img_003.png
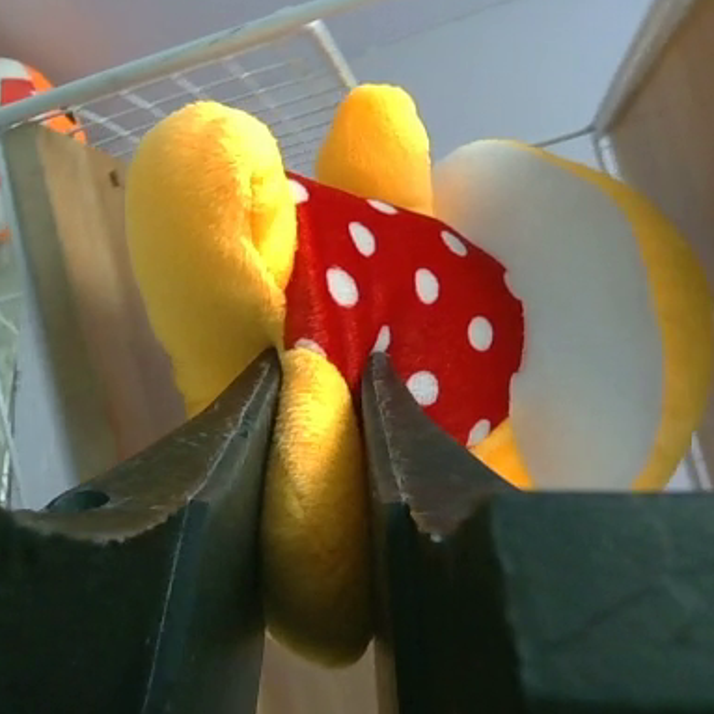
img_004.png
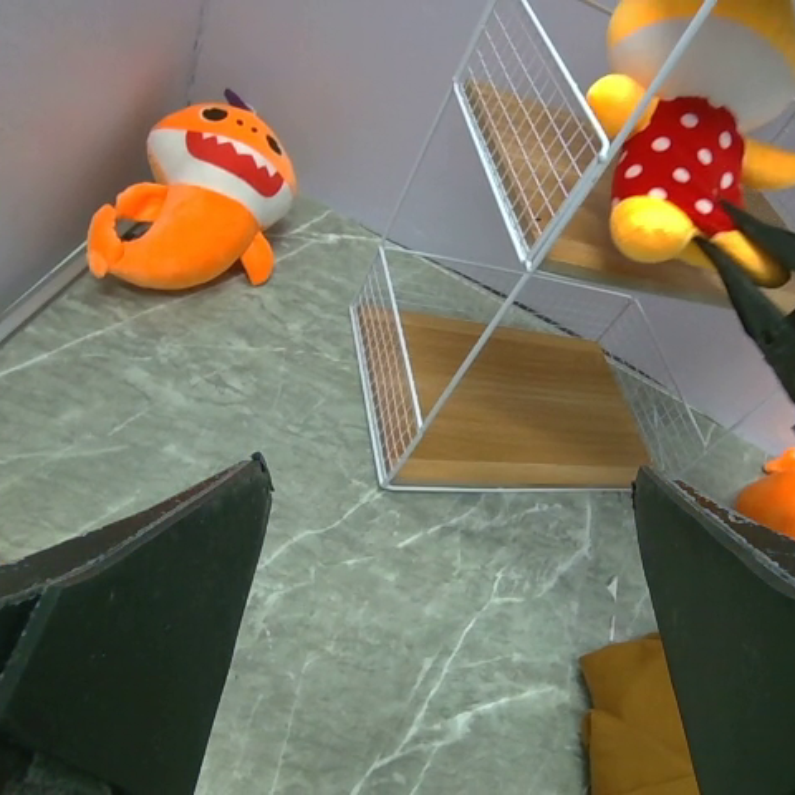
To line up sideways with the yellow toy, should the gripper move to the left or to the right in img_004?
Right.
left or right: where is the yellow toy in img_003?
Right.
